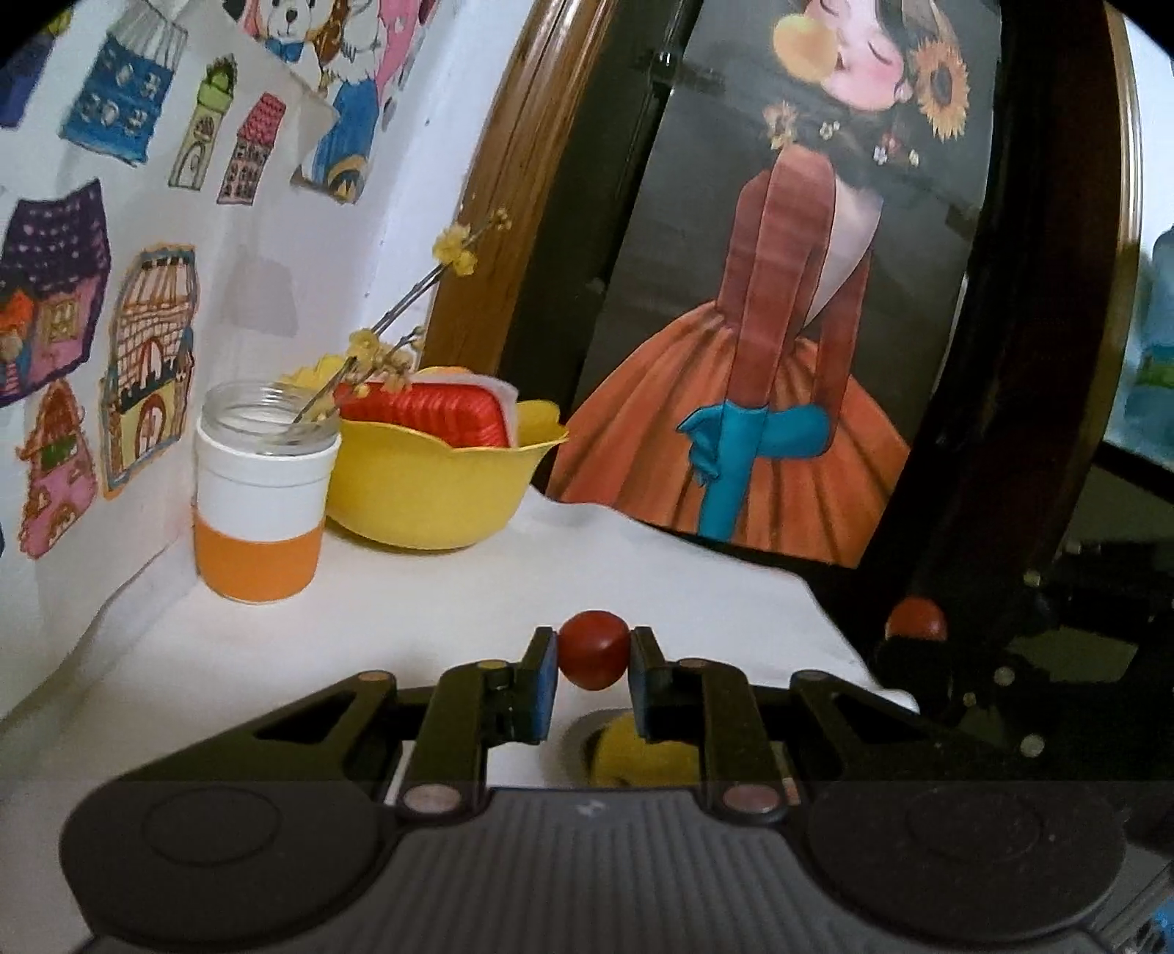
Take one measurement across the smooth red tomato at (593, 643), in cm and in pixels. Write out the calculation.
Physical size ≈ 2.5 cm
Opposite edges: (593, 610), (593, 690)
Size in the image = 690 − 610 = 80 px
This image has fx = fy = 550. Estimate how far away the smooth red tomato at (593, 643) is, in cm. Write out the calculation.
Depth = focal length × physical size ÷ size in the image = 550 × 2.5 ÷ 80 = 17.2 cm
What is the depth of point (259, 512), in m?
0.238
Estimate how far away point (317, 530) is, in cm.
27.8
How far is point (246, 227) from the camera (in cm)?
21.9
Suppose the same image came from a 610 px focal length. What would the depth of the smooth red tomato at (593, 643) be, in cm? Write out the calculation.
Depth = focal length × physical size ÷ size in the image = 610 × 2.5 ÷ 80 = 19.1 cm
